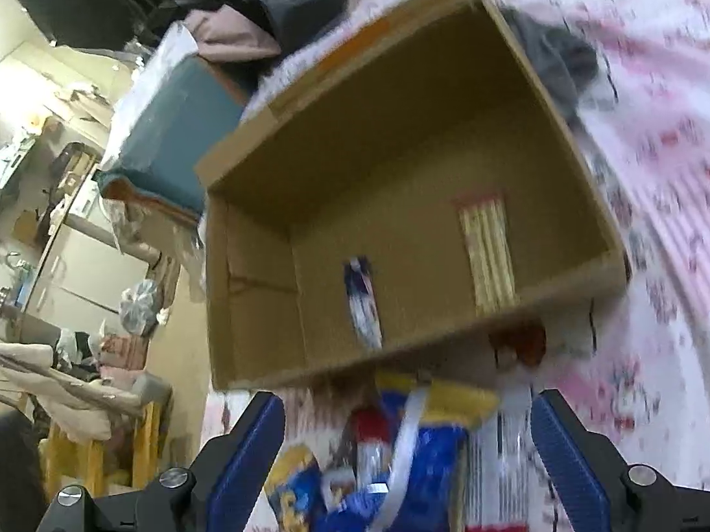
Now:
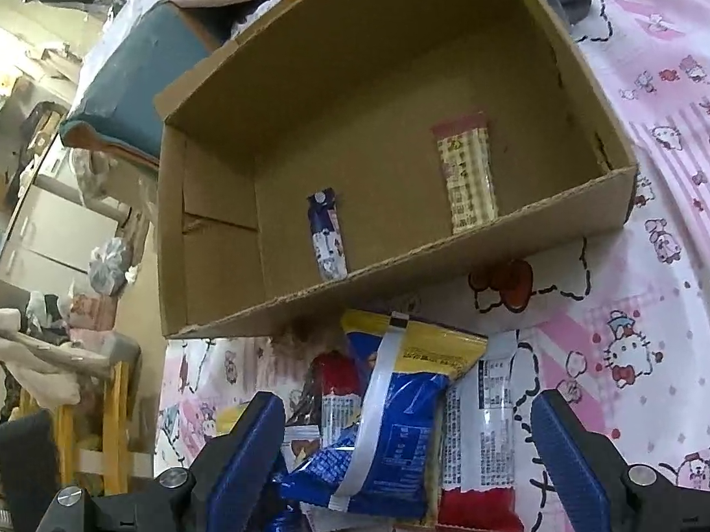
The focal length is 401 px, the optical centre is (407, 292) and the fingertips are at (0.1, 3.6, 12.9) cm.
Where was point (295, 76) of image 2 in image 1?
[327, 151]
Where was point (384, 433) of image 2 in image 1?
[413, 476]
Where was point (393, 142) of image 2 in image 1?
[420, 214]
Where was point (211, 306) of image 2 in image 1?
[257, 363]
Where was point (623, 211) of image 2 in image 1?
[622, 278]
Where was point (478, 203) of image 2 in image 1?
[497, 272]
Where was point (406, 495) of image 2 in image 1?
[432, 528]
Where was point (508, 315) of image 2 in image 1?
[524, 371]
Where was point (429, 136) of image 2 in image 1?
[452, 208]
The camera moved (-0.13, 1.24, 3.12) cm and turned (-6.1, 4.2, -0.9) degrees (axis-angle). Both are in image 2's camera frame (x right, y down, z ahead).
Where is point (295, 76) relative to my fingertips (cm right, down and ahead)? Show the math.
Match in image 1: (327, 151)
Lens distortion: too large to triangulate
Depth ≈ 25.8 cm
Right of the camera ≈ -8.3 cm
Down from the camera ≈ -16.0 cm
Offset = (right, down, depth) - fingertips = (-8.3, -16.0, 25.8) - (0.1, 3.6, 12.9) = (-8.4, -19.6, 12.9) cm
If I closed now, would that point be between the fingertips? no
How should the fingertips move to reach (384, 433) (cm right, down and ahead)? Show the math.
Match in image 1: (413, 476)
Lens distortion: small
Without the rotation = (413, 476) rotated by (6.1, -4.2, 0.9) degrees = (381, 427)
Parallax in y = 427 - 433 = -6 px, too small to triangulate
Depth ≈ 16.6 cm
Right of the camera ≈ -1.0 cm
Down from the camera ≈ 6.1 cm
Offset = (right, down, depth) - fingertips = (-1.0, 6.1, 16.6) - (0.1, 3.6, 12.9) = (-1.1, 2.5, 3.7) cm
If I closed now, would that point be between the fingertips? no
